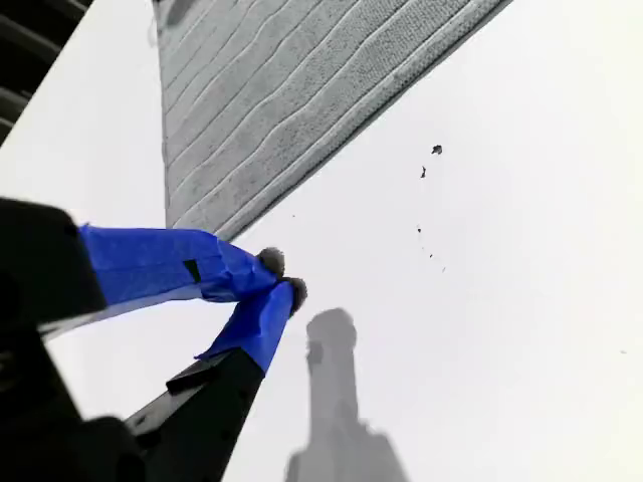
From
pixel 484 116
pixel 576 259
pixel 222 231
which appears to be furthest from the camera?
pixel 222 231

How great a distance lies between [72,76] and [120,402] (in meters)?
0.393

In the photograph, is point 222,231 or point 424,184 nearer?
point 424,184

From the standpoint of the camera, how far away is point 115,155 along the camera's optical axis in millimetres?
323

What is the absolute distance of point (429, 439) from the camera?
116mm

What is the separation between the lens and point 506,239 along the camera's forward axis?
11.8cm

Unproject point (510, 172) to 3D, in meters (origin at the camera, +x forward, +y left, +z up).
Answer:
(0.123, -0.050, 0.018)

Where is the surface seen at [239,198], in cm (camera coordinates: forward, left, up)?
(20.1, 3.8, 1.9)

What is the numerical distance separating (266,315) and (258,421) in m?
0.057

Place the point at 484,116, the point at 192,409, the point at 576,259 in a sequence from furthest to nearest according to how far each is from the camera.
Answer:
1. the point at 484,116
2. the point at 576,259
3. the point at 192,409

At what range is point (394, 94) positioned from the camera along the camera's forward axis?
159mm

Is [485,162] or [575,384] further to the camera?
[485,162]

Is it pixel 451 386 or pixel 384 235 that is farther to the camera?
pixel 384 235

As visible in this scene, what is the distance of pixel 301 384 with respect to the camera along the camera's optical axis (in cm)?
14.8

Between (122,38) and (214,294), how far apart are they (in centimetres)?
36.2

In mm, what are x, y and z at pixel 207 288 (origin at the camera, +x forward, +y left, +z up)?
(106, 28, -11)

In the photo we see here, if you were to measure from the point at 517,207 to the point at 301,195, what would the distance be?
0.083 meters

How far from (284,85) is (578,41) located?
121 millimetres

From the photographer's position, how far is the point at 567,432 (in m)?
0.098

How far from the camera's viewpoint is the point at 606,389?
9.5 cm

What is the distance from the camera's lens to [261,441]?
153 mm

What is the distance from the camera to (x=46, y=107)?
51.5 centimetres

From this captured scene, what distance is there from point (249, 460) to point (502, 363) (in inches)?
3.66
